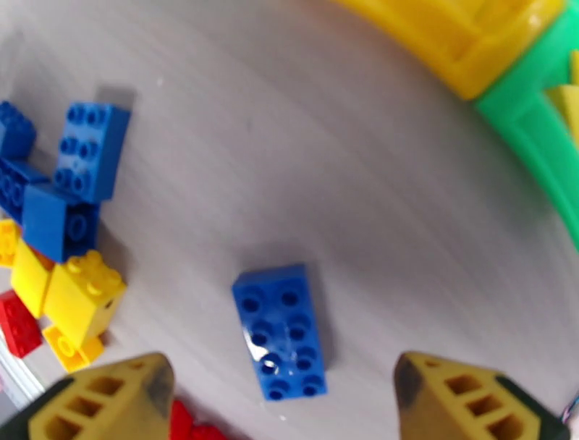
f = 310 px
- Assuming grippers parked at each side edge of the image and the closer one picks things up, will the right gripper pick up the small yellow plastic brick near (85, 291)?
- no
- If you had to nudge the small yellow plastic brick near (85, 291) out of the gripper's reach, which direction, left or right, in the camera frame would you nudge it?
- left
